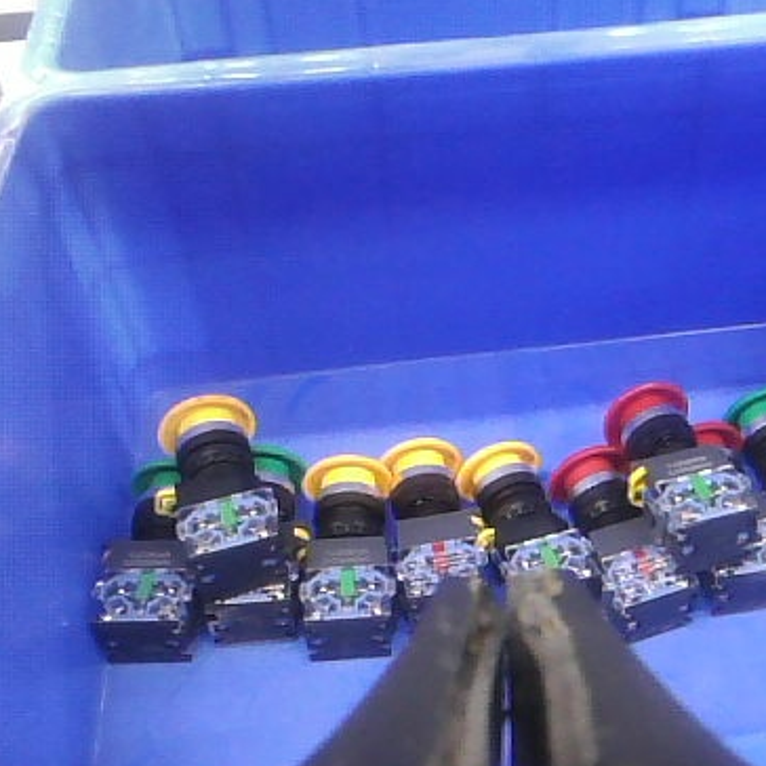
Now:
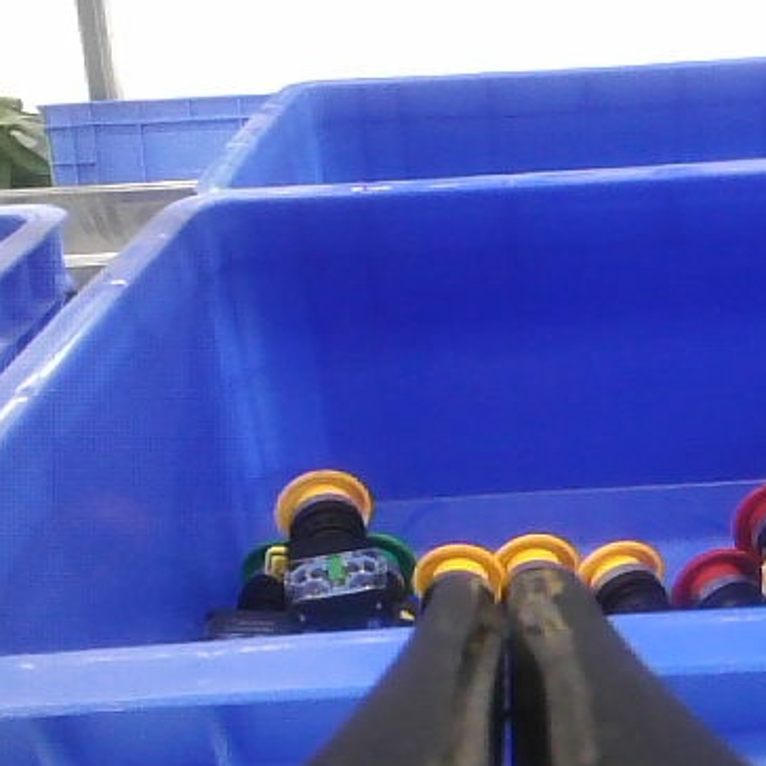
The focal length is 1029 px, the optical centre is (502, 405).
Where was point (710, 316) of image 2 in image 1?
[586, 194]
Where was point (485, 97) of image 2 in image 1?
out of view
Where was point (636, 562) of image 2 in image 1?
[517, 462]
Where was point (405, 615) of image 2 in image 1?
[298, 534]
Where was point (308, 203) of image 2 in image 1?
[152, 97]
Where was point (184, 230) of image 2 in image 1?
[17, 152]
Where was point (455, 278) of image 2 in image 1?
[322, 169]
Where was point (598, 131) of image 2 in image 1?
out of view
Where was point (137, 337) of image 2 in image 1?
out of view
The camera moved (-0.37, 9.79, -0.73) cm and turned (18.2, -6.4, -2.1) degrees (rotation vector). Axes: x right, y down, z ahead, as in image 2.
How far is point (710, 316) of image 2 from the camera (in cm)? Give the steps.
Same point in image 1: (586, 194)
Lens distortion: small
With the camera's turn undone = (586, 194) rotated by (-18.2, 6.4, 2.1) degrees = (704, 529)
Parallax in y = 529 − 316 = 213 px
Pixels from centre = 529 − 405 = 124 px
Depth = (focal length × move down − pixels from centre × move ahead) ÷ parallax = (1029 × 9.79 − 124 × (-0.73)) ÷ 213 = (10073.91 − (-90.52)) ÷ 213 = 10164.43 ÷ 213 = 47.7 cm
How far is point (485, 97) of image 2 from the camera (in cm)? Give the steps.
Same point in image 1: out of view, so can't triangulate
Depth ≈ 75.0 cm
